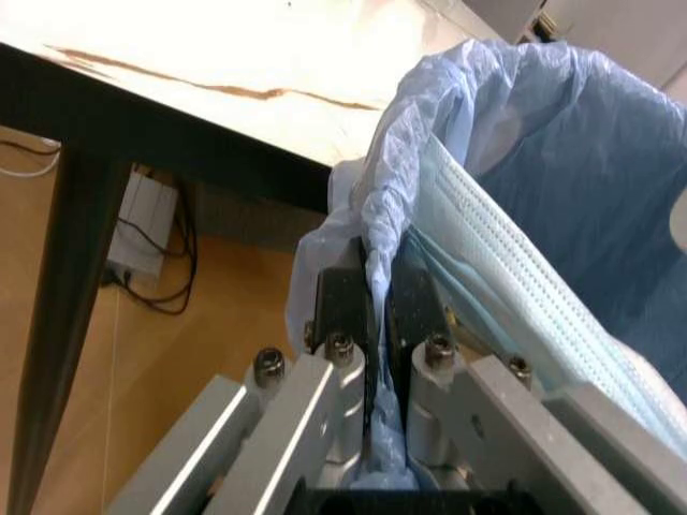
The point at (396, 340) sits nine centimetres from the camera.
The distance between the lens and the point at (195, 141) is twenty centimetres.
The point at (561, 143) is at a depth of seventeen centimetres.
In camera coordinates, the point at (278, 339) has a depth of one hundred eight centimetres.
